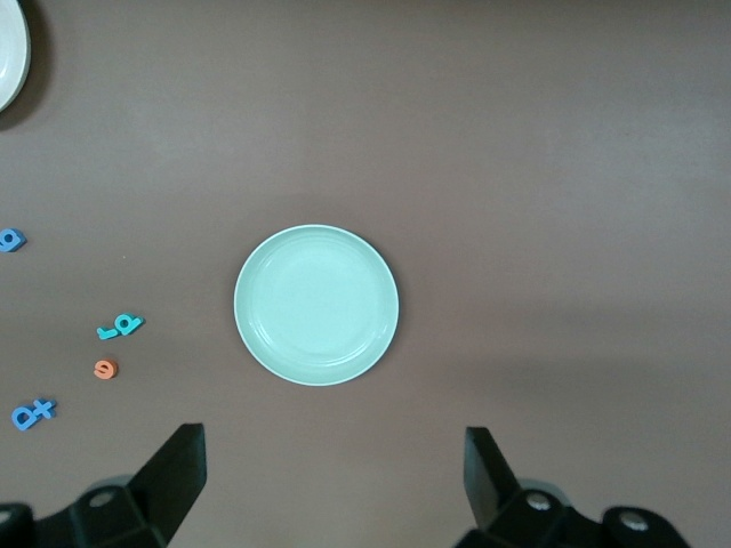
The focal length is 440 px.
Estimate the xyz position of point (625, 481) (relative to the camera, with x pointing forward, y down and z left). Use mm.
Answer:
(573, 269, -336)

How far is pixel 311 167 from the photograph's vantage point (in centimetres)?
52.9

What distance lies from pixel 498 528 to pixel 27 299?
0.67 meters

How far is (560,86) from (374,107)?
8.44 inches

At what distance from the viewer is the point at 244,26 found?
0.51m

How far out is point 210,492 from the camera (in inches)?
23.81

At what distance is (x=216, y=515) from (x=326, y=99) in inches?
22.51

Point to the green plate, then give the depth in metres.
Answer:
[316, 304], 0.549 metres

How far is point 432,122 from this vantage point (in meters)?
0.52

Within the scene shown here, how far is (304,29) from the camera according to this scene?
0.51 metres

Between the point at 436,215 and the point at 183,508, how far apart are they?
1.465 ft

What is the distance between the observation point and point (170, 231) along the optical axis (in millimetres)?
549

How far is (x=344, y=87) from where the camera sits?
513mm

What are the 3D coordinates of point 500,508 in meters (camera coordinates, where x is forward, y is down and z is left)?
(0.111, 0.059, -0.034)

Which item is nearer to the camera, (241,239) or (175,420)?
(241,239)

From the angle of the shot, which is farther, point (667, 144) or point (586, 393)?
point (586, 393)

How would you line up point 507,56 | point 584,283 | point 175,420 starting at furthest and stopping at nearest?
point 175,420 > point 584,283 > point 507,56

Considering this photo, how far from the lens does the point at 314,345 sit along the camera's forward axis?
1.831 feet
